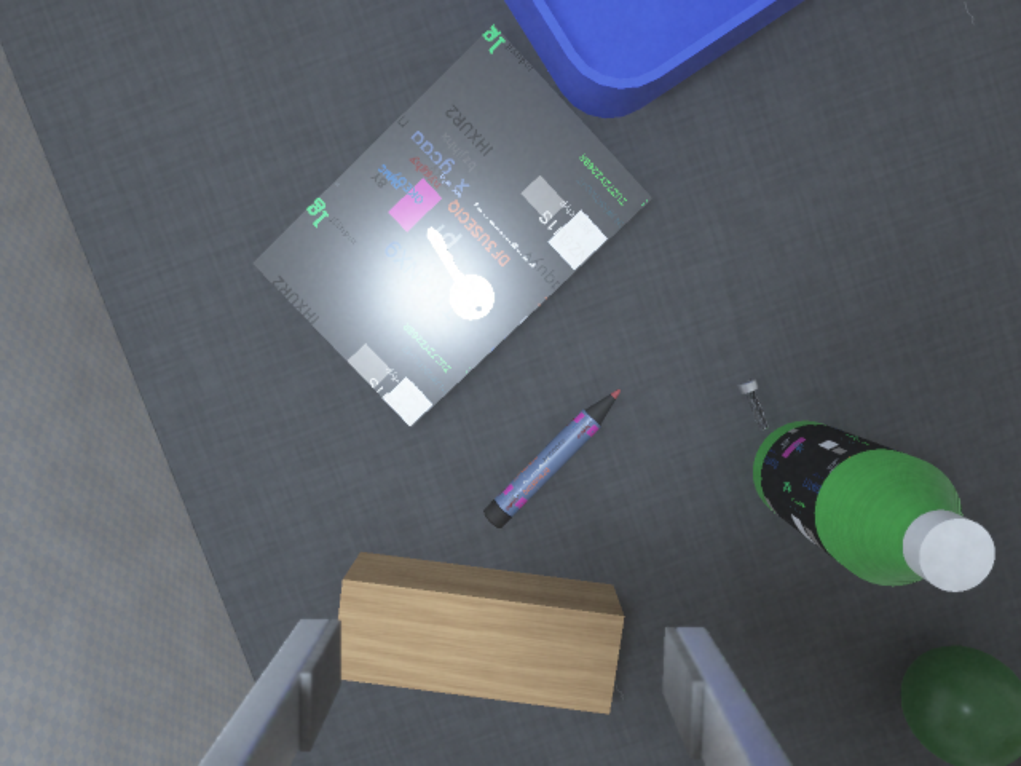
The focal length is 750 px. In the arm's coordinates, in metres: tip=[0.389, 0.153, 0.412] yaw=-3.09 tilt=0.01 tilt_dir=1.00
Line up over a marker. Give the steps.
Marker: at (547, 461)
Going straight down, the gripper lands at: (511, 419)
Offset right in the picture: about 0.023 m
Offset up in the picture: about -0.022 m
Picture right, in the arm's axes = (cos(yaw), sin(yaw)) = (cos(-3.09), sin(-3.09)) = (-0.999, -0.052)
Picture up, in the arm's axes = (-sin(yaw), cos(yaw)) = (0.052, -0.999)
Move = offset right * picture right + offset up * picture up = 0.023 * (-0.999, -0.052) + (-0.022) * (0.052, -0.999) = (-0.024, 0.021) m
Goal = tip + move = (0.389, 0.153) + (-0.024, 0.021) = (0.365, 0.174) m
Length of the move = sqrt((-0.024)^2 + 0.021^2) = 0.032 m
Lined up to begin with (within 0.02 m)? 0.032 >= 0.02, so no
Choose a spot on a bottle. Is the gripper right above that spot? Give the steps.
Bottle: at (871, 508)
Going straight down, the gripper lands at: (511, 419)
Offset right in the picture: about 0.160 m
Offset up in the picture: about -0.017 m
Picture right, in the arm's axes = (cos(yaw), sin(yaw)) = (cos(-3.09), sin(-3.09)) = (-0.999, -0.052)
Picture up, in the arm's axes = (-sin(yaw), cos(yaw)) = (0.052, -0.999)
Move = offset right * picture right + offset up * picture up = 0.160 * (-0.999, -0.052) + (-0.017) * (0.052, -0.999) = (-0.161, 0.009) m
Goal = tip + move = (0.389, 0.153) + (-0.161, 0.009) = (0.228, 0.162) m
Length of the move = sqrt((-0.161)^2 + 0.009^2) = 0.161 m
Lined up (within 0.02 m)? 0.161 >= 0.02, so no
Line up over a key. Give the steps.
Key: at (463, 286)
Going straight down, the gripper lands at: (511, 419)
Offset right in the picture: about -0.029 m
Offset up in the picture: about 0.080 m
Picture right, in the arm's axes = (cos(yaw), sin(yaw)) = (cos(-3.09), sin(-3.09)) = (-0.999, -0.052)
Picture up, in the arm's axes = (-sin(yaw), cos(yaw)) = (0.052, -0.999)
Move = offset right * picture right + offset up * picture up = -0.029 * (-0.999, -0.052) + 0.080 * (0.052, -0.999) = (0.033, -0.078) m
Goal = tip + move = (0.389, 0.153) + (0.033, -0.078) = (0.422, 0.075) m
Length of the move = sqrt(0.033^2 + (-0.078)^2) = 0.085 m
Lined up to begin with (within 0.02 m)? 0.085 >= 0.02, so no
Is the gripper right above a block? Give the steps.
Block: at (480, 632)
Going straight down, the gripper lands at: (511, 419)
Offset right in the picture: about -0.014 m
Offset up in the picture: about -0.113 m
Picture right, in the arm's axes = (cos(yaw), sin(yaw)) = (cos(-3.09), sin(-3.09)) = (-0.999, -0.052)
Picture up, in the arm's axes = (-sin(yaw), cos(yaw)) = (0.052, -0.999)
Move = offset right * picture right + offset up * picture up = -0.014 * (-0.999, -0.052) + (-0.113) * (0.052, -0.999) = (0.008, 0.114) m
Goal = tip + move = (0.389, 0.153) + (0.008, 0.114) = (0.397, 0.267) m
Length of the move = sqrt(0.008^2 + 0.114^2) = 0.114 m
Lined up (within 0.02 m)? 0.114 >= 0.02, so no
